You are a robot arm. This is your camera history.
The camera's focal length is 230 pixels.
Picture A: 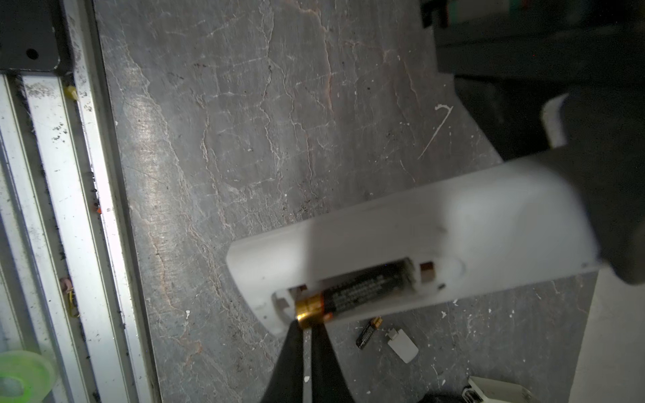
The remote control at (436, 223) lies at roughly 7.0 cm from the camera.
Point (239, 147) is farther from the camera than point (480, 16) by 14.4 cm.
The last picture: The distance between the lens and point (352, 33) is 21.6 cm.
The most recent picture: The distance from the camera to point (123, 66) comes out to 17.3 cm.
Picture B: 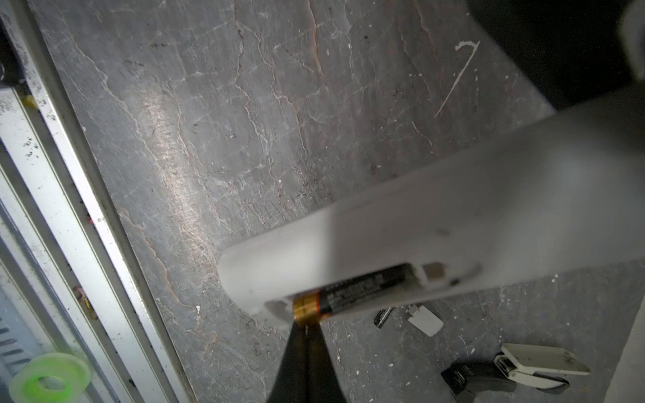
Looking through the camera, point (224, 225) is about 20.4 cm away.
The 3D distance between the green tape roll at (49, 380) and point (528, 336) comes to 59.0 cm.
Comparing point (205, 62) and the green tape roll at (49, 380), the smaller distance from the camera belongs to point (205, 62).
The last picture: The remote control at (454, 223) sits 5.2 cm from the camera.
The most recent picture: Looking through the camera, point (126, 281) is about 19.9 cm away.
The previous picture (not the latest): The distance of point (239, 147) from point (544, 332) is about 57.4 cm.
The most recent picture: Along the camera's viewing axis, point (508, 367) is 32.3 cm out.
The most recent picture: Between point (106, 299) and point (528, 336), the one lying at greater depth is point (528, 336).
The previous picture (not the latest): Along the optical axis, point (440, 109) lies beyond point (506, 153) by 17.6 cm.
